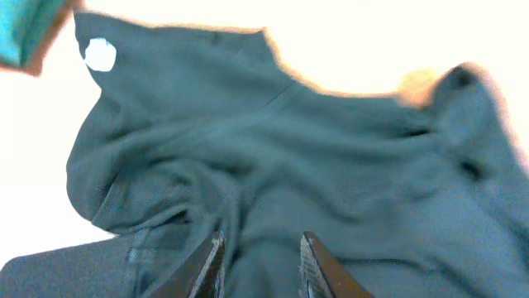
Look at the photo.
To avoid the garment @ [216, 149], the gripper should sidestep right.
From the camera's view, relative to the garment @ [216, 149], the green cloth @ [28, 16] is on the left.
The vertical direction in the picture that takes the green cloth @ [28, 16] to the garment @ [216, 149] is down.
